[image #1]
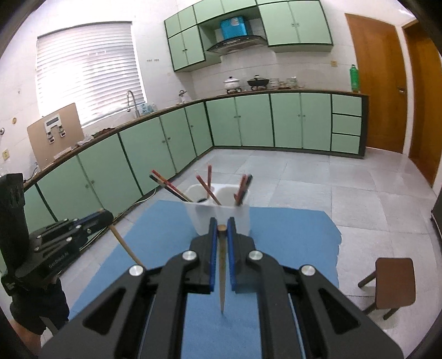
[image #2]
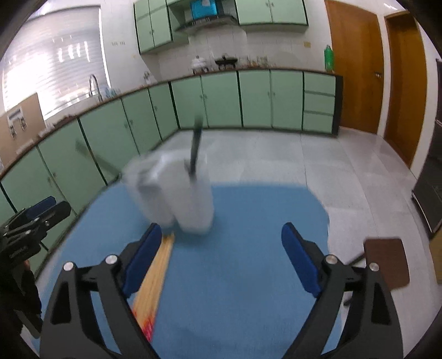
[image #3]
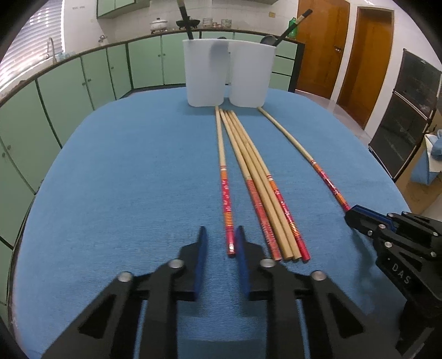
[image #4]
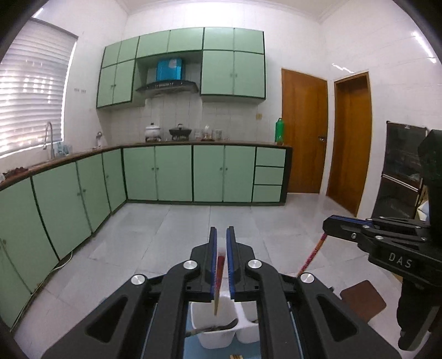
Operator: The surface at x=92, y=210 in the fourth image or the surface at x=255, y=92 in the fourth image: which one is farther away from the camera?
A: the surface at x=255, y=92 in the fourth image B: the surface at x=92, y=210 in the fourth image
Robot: A
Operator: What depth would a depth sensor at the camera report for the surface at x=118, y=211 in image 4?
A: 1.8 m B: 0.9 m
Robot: A
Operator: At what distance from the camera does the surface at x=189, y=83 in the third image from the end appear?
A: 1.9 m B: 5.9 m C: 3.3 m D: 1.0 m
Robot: A
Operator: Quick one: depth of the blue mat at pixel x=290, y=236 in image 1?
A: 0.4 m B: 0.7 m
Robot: A
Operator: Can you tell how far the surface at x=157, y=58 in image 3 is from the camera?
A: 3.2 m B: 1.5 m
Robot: B
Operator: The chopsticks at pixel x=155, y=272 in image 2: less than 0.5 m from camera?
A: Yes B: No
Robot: A
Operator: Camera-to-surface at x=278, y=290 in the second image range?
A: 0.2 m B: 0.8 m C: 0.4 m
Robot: A
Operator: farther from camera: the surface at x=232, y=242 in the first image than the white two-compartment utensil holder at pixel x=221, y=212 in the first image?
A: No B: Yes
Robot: A
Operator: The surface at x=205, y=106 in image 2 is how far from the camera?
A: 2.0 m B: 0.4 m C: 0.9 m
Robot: A
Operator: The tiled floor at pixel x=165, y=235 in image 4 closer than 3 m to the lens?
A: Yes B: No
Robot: A
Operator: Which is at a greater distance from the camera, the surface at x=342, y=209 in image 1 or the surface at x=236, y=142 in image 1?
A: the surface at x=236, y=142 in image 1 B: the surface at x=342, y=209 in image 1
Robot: A
